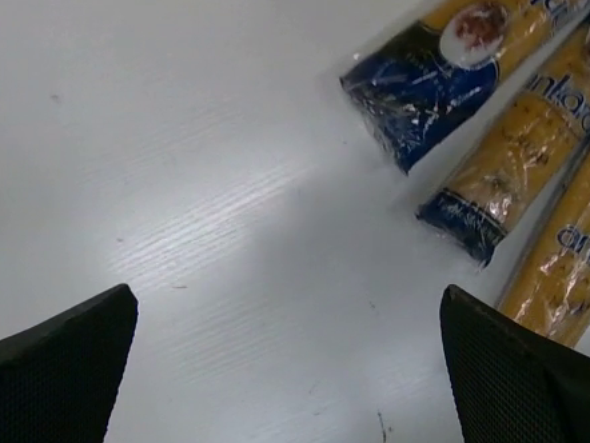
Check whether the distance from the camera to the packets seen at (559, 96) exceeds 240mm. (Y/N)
Y

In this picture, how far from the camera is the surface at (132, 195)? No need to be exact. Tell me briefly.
The surface at (132, 195) is at a depth of 405mm.

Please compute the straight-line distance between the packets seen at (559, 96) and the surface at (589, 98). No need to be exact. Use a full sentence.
The vector from the packets seen at (559, 96) to the surface at (589, 98) has a length of 21mm.

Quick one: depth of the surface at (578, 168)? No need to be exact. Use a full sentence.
The picture puts the surface at (578, 168) at a depth of 372mm.

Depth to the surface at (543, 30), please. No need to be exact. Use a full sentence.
The distance from the camera to the surface at (543, 30) comes out to 365mm.

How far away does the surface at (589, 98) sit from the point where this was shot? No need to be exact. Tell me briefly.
The scene depth at the surface at (589, 98) is 361mm.

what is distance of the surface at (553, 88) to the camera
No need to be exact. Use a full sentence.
Along the camera's viewing axis, the surface at (553, 88) is 362mm out.

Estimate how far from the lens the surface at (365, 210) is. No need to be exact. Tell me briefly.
The camera is separated from the surface at (365, 210) by 402mm.

